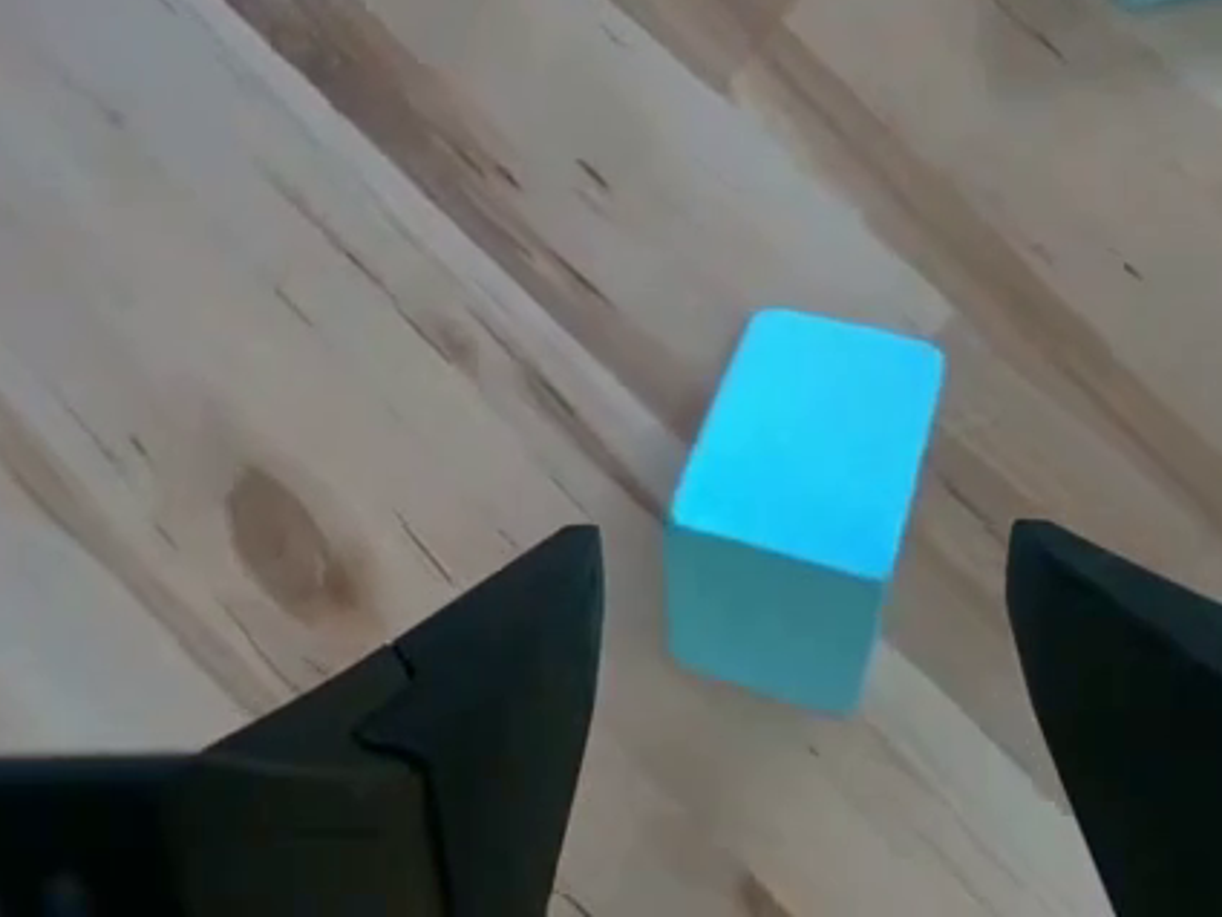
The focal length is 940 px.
To grasp the teal block, the gripper must open about 1.2 inches.
Along its longest axis, the teal block measures 2.3 inches.
The distance from the camera to the teal block is 4.9 inches.
